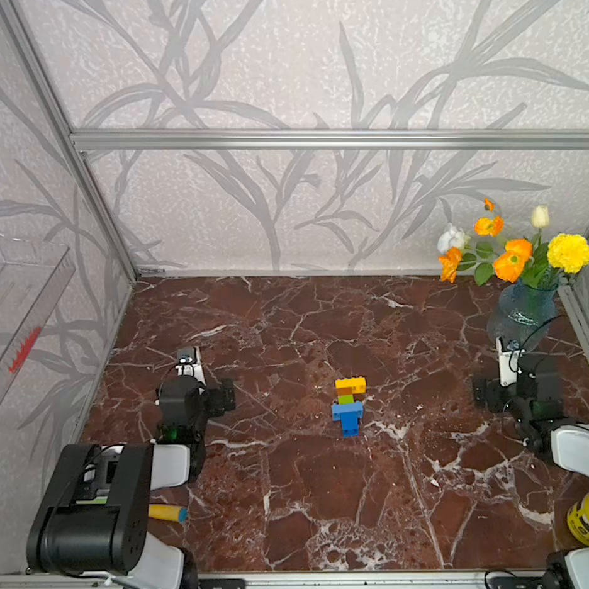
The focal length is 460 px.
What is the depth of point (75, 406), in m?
1.021
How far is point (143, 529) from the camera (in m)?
0.488
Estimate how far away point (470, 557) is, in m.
0.800
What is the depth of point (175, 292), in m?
1.193
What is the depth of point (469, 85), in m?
0.903
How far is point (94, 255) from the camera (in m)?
1.102
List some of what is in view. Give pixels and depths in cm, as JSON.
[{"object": "yellow long lego brick", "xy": [356, 385], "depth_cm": 99.4}, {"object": "orange yellow flower bouquet", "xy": [538, 262], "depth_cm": 88.9}, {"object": "blue glass vase", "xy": [521, 315], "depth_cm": 99.4}, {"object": "red object in tray", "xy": [30, 340], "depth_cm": 70.1}, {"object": "aluminium frame crossbar", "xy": [519, 139], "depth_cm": 98.0}]
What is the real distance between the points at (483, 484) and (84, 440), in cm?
79.9
